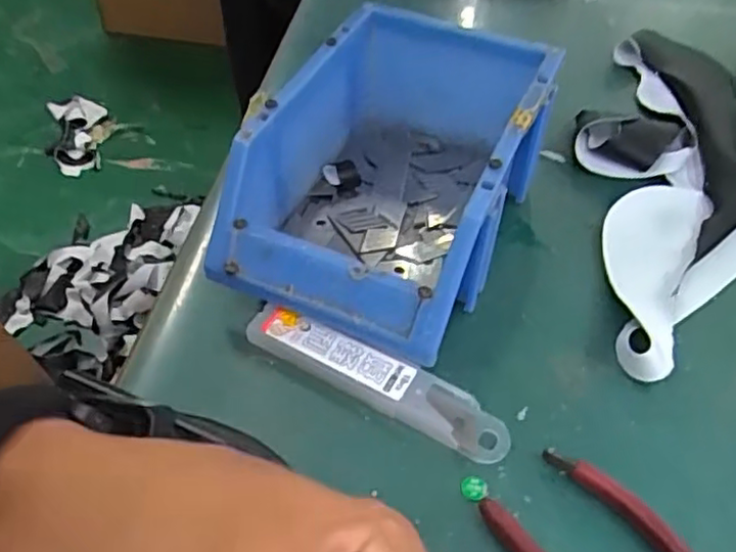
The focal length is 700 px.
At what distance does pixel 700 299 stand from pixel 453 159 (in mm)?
155

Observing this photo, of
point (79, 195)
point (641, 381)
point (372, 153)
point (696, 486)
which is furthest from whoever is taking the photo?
point (79, 195)

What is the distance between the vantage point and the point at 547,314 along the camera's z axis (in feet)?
1.150

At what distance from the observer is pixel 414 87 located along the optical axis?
41.8 centimetres

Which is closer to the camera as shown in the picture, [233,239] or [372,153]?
[233,239]

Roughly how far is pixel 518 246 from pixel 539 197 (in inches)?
1.64

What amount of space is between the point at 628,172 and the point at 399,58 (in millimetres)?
150

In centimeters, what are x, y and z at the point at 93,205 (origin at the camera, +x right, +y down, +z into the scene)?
(-58.7, -15.0, 146.8)

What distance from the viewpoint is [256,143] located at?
329mm

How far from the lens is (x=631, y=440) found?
31.3 cm

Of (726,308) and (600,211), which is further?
(600,211)

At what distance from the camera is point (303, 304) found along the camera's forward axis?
0.323 meters

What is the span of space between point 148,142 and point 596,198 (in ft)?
4.238

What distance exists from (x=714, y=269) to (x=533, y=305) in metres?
0.100

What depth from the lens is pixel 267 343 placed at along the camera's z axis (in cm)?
33.2

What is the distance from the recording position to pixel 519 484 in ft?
0.968

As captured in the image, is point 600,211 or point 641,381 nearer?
point 641,381

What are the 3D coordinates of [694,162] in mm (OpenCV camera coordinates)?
(192, -67, 420)

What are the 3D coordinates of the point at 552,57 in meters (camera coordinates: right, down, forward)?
(0.095, -0.112, 0.363)

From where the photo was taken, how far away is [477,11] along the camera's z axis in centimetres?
59.0

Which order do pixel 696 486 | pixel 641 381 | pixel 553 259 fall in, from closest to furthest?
pixel 696 486 < pixel 641 381 < pixel 553 259

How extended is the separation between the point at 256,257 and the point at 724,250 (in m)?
0.247

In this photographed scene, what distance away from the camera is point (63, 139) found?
1.489 metres
